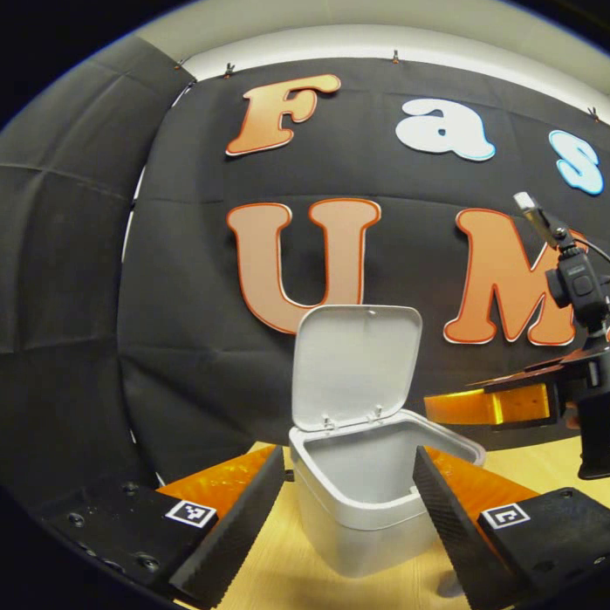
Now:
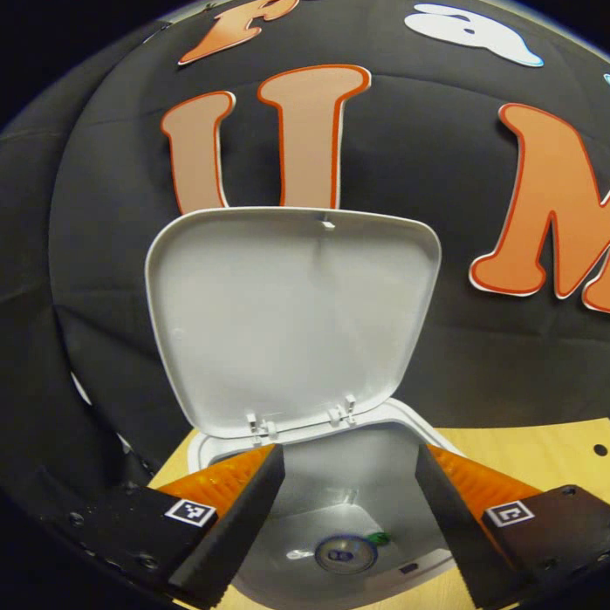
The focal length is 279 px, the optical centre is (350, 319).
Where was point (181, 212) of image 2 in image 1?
[252, 295]
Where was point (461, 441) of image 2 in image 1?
hidden
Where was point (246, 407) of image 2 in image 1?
[322, 411]
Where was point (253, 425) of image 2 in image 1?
[326, 422]
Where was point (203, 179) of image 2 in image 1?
[267, 274]
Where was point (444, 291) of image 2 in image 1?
[429, 345]
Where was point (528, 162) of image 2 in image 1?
[475, 253]
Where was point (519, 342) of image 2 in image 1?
[488, 375]
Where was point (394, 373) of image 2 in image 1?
[404, 390]
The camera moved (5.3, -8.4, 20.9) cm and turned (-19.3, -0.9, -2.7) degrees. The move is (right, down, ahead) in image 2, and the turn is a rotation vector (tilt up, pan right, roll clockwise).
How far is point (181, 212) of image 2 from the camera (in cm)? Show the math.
Match in image 1: (252, 295)
Lens distortion: too large to triangulate
Depth ~ 34.4 cm
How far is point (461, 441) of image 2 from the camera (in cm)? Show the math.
Match in image 1: hidden, so can't triangulate
Depth ~ 57.2 cm
